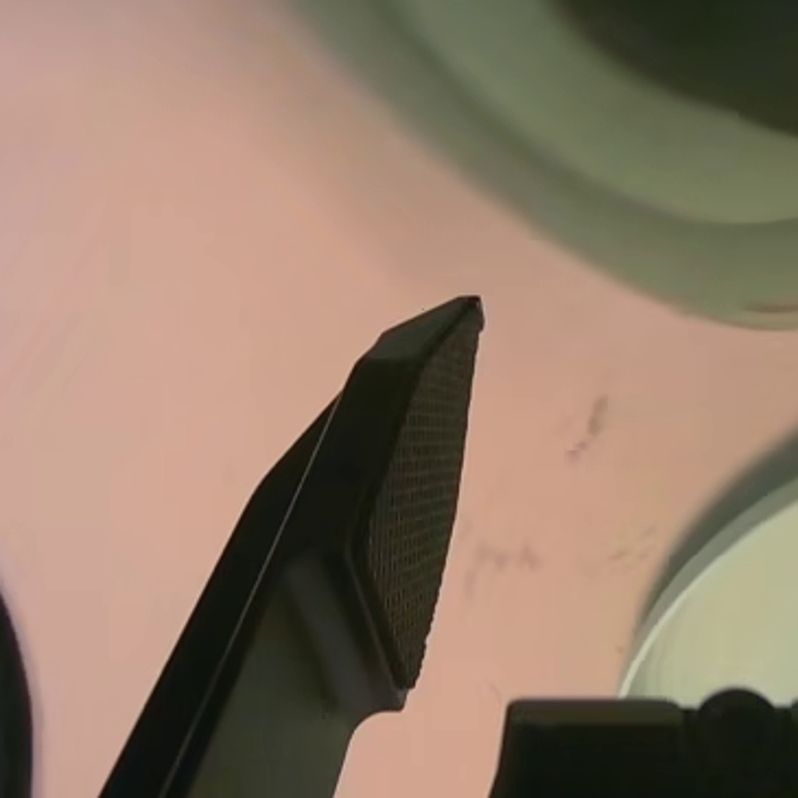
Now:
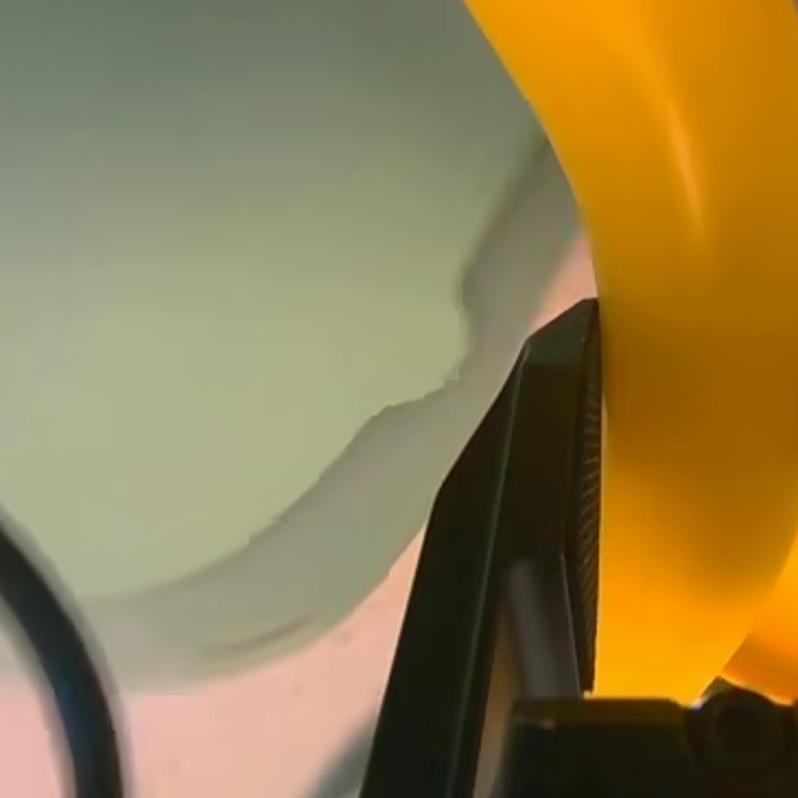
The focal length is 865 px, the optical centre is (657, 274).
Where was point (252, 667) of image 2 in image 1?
[768, 354]
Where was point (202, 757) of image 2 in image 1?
[683, 426]
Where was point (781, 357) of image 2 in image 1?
out of view
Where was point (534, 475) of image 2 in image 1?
on the gripper
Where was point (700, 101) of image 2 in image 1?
out of view
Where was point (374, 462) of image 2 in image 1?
out of view
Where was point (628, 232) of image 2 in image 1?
out of view
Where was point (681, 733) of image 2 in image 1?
on the gripper
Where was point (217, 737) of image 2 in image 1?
[705, 412]
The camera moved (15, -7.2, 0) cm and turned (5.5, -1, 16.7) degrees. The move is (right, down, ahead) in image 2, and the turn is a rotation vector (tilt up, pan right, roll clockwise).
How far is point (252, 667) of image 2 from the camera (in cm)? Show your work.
Same point in image 1: (768, 354)
Lens distortion: small
Without the rotation = (768, 354) rotated by (-5.5, 1, -16.7) degrees = (815, 400)
Shift in x = 815 - 252 = 563 px
Pixels from centre = 815 - 657 = 158 px
Depth = (focal length * move right - pixels from centre * move ahead) / shift = (865 * 15 - 158 * 0) / 563 = (12975 - 0) / 563 = 12975 / 563 = 23.0 cm
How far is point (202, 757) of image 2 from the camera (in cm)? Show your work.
Same point in image 1: (683, 426)
Lens distortion: small
Without the rotation = (683, 426) rotated by (-5.5, 1, -16.7) degrees = (754, 496)
Shift in x = 754 - 202 = 552 px
Pixels from centre = 754 - 657 = 97 px
Depth = (focal length * move right - pixels from centre * move ahead) / shift = (865 * 15 - 97 * 0) / 552 = (12975 - 0) / 552 = 12975 / 552 = 23.5 cm
